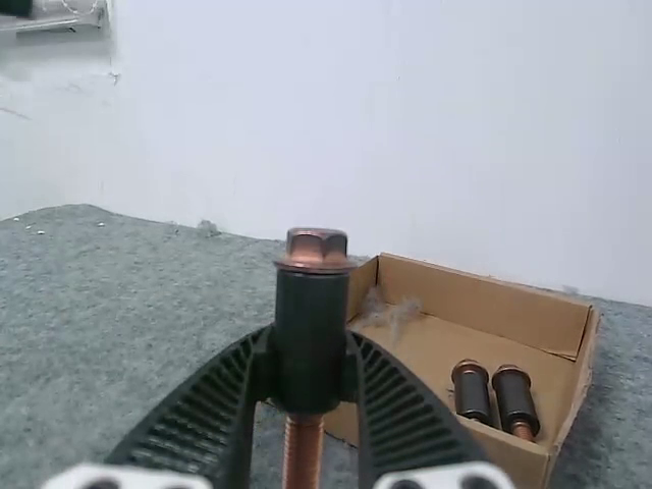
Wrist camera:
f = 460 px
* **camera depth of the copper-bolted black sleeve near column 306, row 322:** 4.6 inches
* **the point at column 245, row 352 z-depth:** 4.6 inches
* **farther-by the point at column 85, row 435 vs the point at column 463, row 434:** 6.2 inches
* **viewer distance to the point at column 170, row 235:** 23.8 inches
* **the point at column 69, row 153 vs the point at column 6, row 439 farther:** The point at column 69, row 153
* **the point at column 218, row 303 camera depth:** 16.1 inches
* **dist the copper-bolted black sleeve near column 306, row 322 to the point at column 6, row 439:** 8.5 inches
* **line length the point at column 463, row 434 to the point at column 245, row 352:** 2.2 inches
